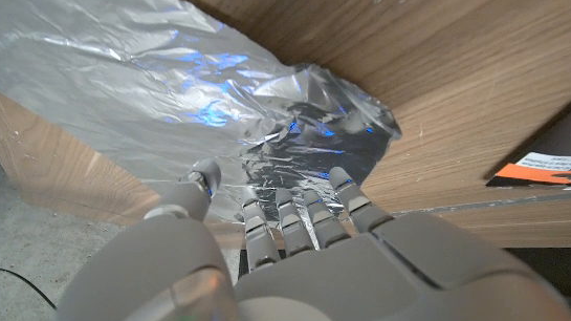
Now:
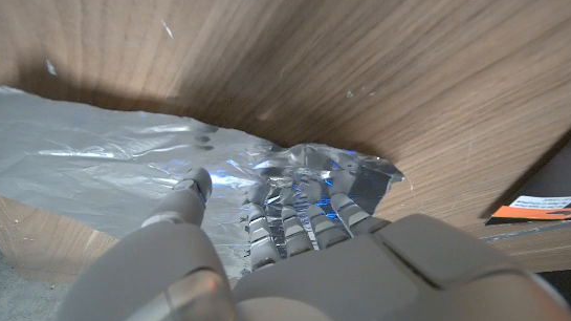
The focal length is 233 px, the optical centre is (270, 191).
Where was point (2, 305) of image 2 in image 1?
[7, 226]
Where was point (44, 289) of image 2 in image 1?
[47, 215]
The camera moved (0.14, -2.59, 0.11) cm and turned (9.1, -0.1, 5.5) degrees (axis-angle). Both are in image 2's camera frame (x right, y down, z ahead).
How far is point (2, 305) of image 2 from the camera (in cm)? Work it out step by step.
Same point in image 1: (7, 226)
Lens distortion: small, but non-square pixels can throw off triangulation
Depth by eye: about 75.6 cm
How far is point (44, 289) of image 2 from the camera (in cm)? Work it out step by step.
Same point in image 1: (47, 215)
Lens distortion: small, but non-square pixels can throw off triangulation
Depth by eye: about 82.4 cm
